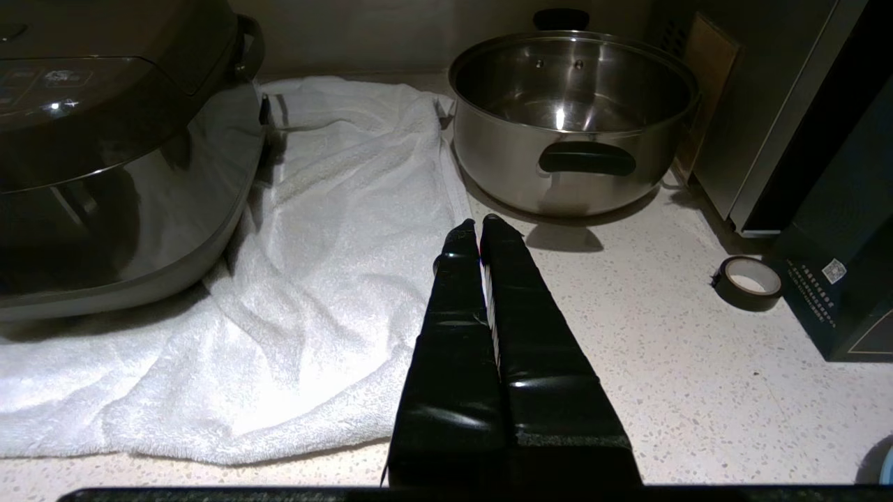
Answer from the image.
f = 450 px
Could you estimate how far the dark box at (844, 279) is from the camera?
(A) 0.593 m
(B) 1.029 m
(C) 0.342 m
(C)
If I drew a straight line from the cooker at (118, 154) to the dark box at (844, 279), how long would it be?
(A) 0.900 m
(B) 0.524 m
(B)
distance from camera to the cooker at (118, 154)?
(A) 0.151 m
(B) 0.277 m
(B)
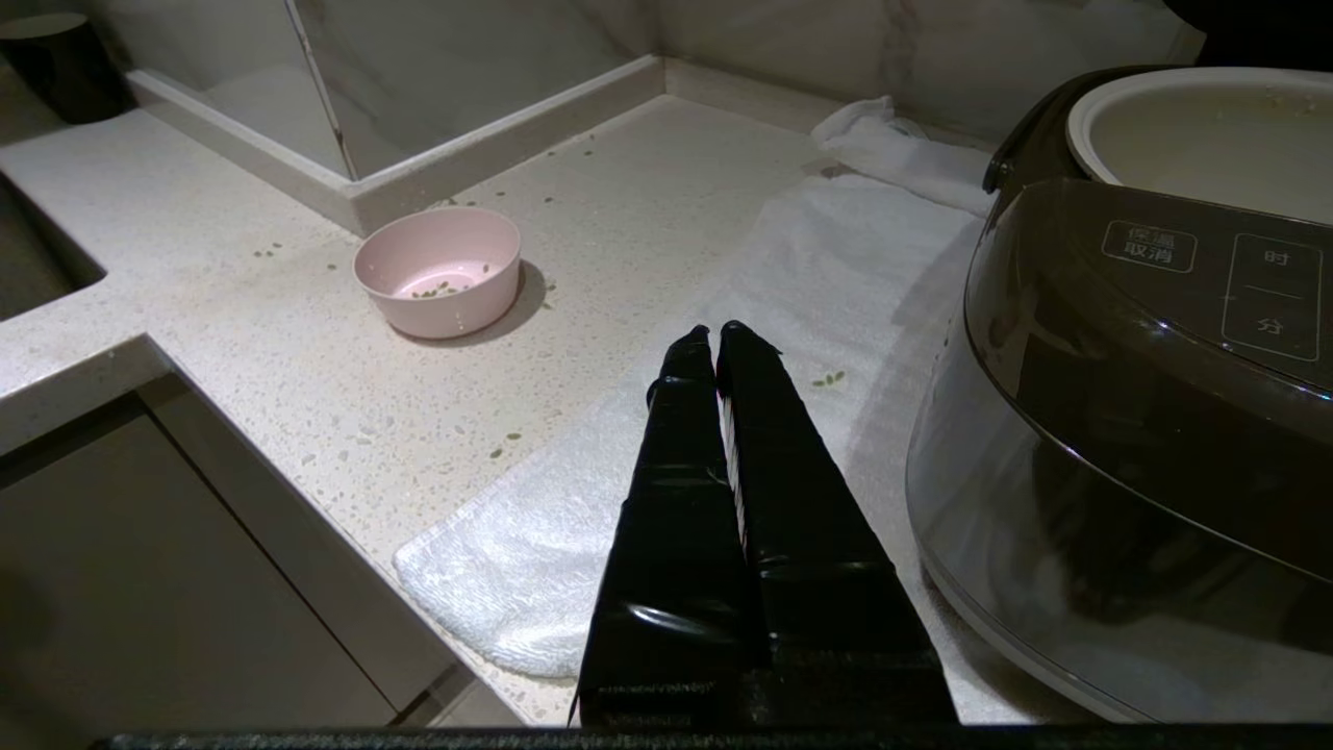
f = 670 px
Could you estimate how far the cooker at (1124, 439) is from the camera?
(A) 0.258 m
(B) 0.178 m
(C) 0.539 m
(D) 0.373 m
(B)
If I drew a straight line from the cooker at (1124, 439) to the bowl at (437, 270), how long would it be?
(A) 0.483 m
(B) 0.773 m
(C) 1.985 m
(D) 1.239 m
(A)
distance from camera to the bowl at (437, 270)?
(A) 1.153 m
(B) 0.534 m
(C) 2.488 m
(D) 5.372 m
(B)
